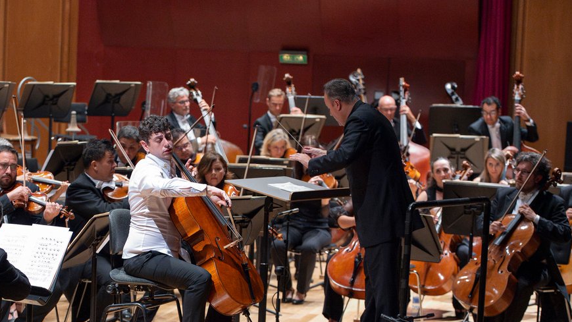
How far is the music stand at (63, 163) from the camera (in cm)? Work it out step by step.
Endpoints: (44, 163), (83, 163)
Physical span ≈ 26.2 cm
Apparent span = 83 - 44 = 39 px
Focal length ≈ 1890 px
Depth = focal length * physical span / apparent span = 1890 * 26.2 / 39 = 1269.7 cm
